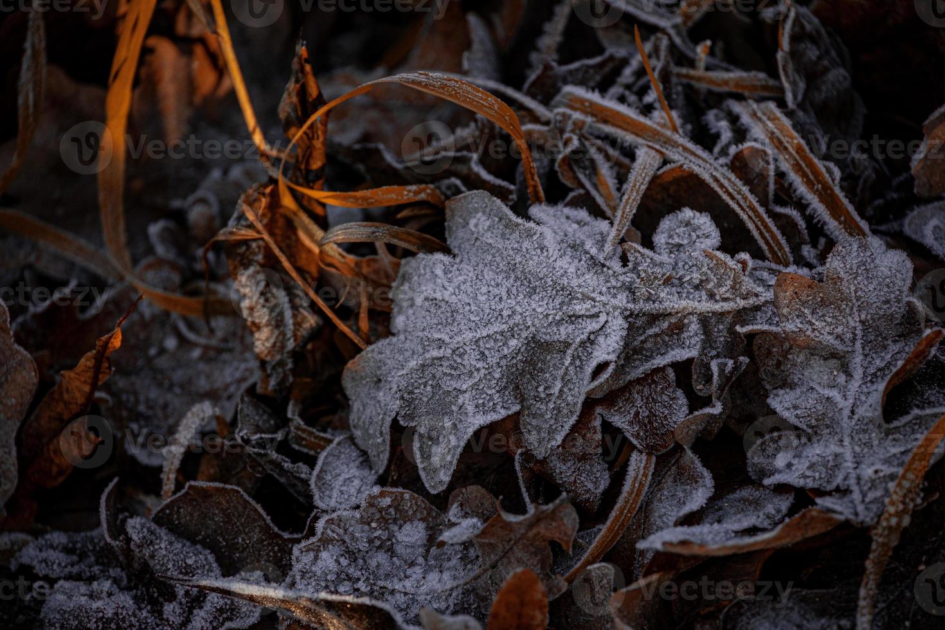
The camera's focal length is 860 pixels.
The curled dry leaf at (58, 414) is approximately 1.9 centimetres in width.
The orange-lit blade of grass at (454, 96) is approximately 0.5 centimetres in width.
